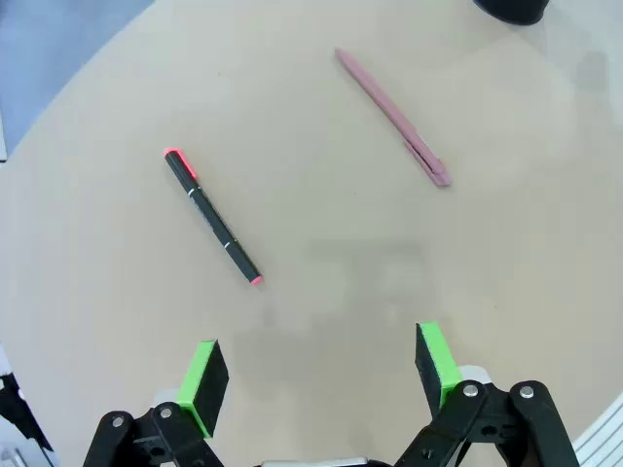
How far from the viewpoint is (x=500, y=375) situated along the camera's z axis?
0.22 meters

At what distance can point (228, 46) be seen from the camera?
28.4 centimetres

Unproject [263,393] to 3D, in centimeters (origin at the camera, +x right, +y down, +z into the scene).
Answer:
(-3.8, 11.5, 24.9)

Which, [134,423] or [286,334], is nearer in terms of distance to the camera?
[134,423]

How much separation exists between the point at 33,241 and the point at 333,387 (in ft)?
1.14

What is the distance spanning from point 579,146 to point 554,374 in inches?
7.29

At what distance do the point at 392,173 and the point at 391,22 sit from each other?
14.2 centimetres

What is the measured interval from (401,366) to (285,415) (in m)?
0.09

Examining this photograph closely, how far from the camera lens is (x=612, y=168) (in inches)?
8.65

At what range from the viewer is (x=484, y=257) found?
0.23 m

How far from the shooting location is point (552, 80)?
235 mm

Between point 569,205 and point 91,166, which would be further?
point 91,166

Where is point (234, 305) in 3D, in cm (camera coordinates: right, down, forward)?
(-6.0, 4.9, 25.9)

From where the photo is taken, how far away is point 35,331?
293 millimetres

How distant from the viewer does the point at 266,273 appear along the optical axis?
0.845ft

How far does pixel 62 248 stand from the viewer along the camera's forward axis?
0.29 m

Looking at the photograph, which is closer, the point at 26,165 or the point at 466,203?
the point at 466,203

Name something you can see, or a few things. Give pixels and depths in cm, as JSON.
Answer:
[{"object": "reddish-brown pen", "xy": [393, 117], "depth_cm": 25.1}]
